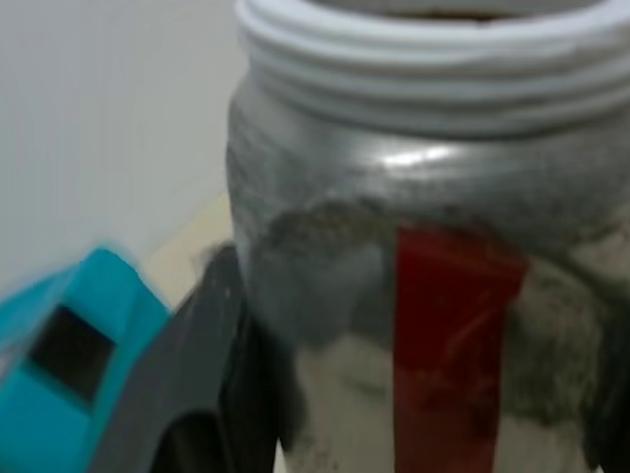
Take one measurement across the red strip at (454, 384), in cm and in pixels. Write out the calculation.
Physical size ~ 1.1 cm
Edge pixels: (394, 382), (499, 387)
Size in the image = sqrt((499 - 394)**2 + (387 - 382)**2) = 105 px
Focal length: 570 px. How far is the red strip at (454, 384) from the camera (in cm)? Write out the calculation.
Distance = focal length * physical size / size in the image = 570 * 1.1 / 105 = 6.0 cm
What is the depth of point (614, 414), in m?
0.07
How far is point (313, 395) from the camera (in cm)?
6.5
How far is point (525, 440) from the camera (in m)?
0.06
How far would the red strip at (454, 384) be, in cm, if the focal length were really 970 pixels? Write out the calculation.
Distance = focal length * physical size / size in the image = 970 * 1.1 / 105 = 10.2 cm
